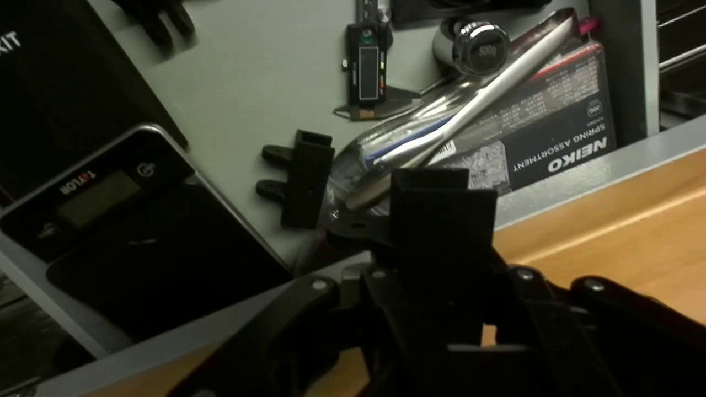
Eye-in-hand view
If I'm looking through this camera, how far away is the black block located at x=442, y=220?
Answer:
13.7cm.
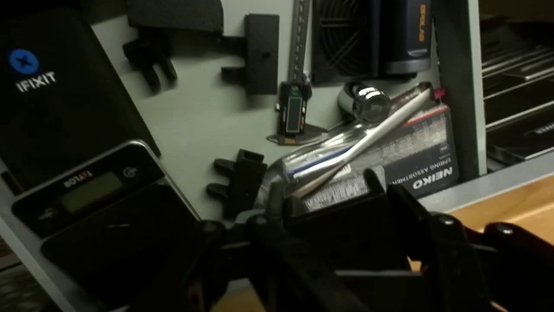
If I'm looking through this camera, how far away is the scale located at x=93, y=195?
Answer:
33.9cm.
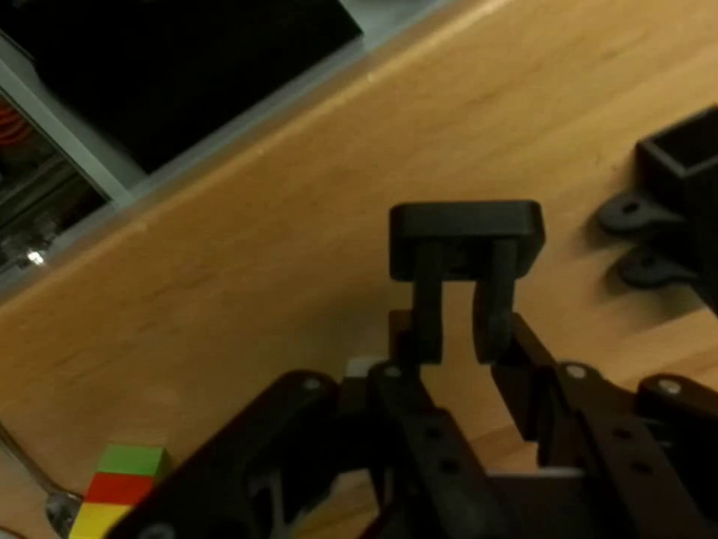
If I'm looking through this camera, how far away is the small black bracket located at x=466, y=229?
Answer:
13.8cm.
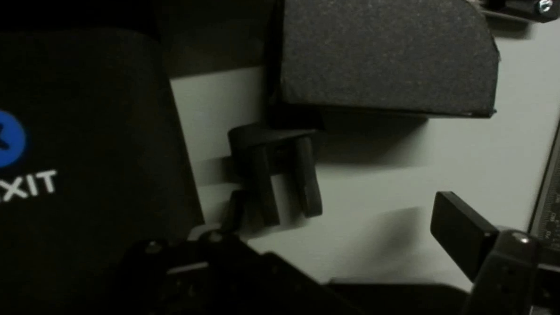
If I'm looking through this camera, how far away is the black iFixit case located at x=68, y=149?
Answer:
13.0cm.
